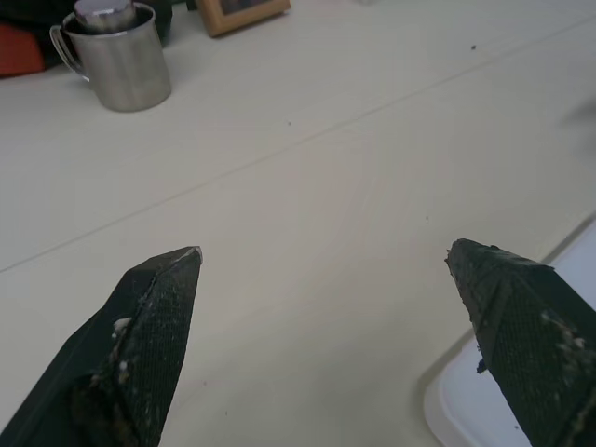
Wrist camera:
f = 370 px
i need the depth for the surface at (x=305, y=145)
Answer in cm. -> 31.0 cm
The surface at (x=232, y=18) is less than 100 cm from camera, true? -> Yes
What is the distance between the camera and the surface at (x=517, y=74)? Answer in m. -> 0.388 m
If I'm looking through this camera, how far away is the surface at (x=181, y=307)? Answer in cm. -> 8.5 cm
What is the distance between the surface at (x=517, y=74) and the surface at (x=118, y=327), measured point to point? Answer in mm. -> 457 mm
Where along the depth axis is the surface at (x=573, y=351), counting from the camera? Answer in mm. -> 59 mm
